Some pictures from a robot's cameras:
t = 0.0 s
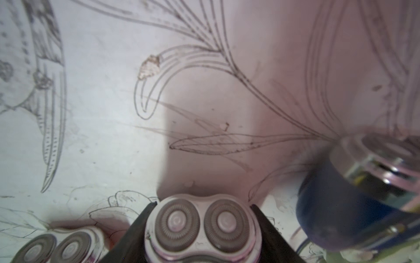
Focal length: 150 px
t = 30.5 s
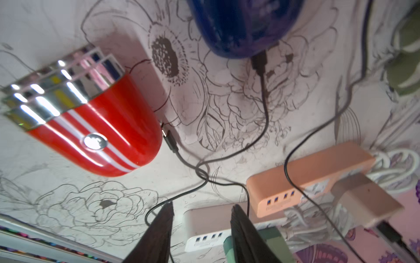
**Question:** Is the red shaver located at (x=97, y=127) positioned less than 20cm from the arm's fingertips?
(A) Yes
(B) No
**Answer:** A

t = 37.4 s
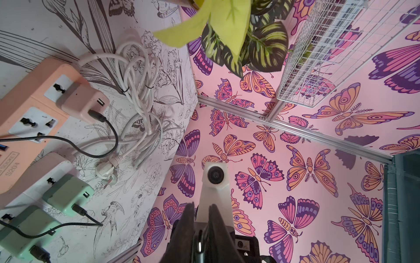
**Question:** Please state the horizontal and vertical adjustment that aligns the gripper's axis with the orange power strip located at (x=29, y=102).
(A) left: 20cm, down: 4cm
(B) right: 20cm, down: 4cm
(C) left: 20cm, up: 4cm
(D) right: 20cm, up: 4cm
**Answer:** C

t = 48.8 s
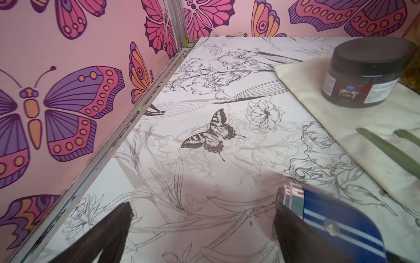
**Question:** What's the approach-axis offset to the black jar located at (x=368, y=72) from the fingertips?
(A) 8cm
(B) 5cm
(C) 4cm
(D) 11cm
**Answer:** D

